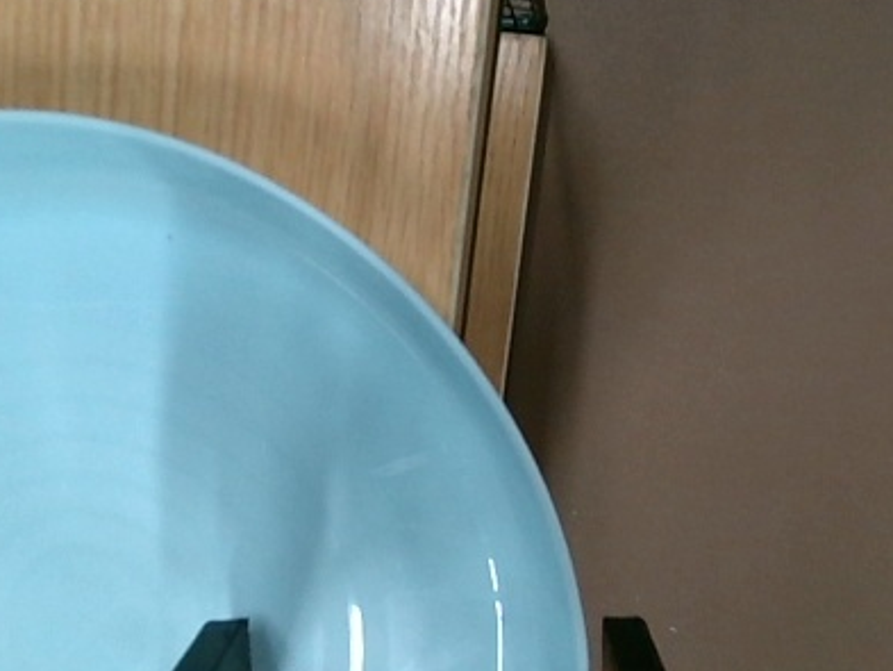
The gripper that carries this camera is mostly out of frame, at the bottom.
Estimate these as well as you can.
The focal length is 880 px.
1. The plate at pixel column 94, row 512 — how much sideways and how much up or down to line up? I need it in m. A rough figure will do.
Left: 0.06 meters, up: 0.03 meters.
2. How much distance separates the camera from the plate at pixel column 94, row 512? I need it in m. A rough figure will do.
0.15 meters.
